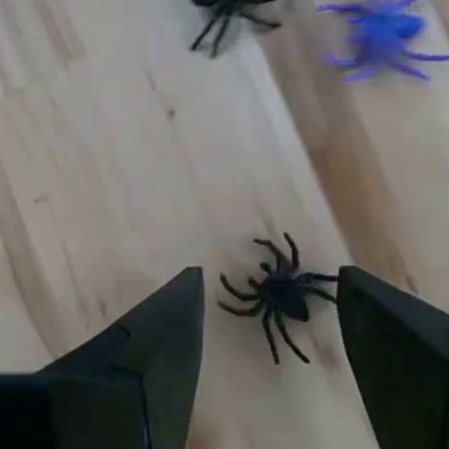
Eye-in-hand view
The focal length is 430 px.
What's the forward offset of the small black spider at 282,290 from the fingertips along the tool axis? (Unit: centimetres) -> ~0.8 centimetres
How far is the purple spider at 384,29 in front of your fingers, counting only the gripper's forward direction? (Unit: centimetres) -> ~2.5 centimetres
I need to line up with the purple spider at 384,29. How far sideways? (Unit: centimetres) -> right: 2.8 centimetres
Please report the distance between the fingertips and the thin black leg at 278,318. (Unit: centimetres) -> ~1.6 centimetres
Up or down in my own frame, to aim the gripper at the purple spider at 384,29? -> up
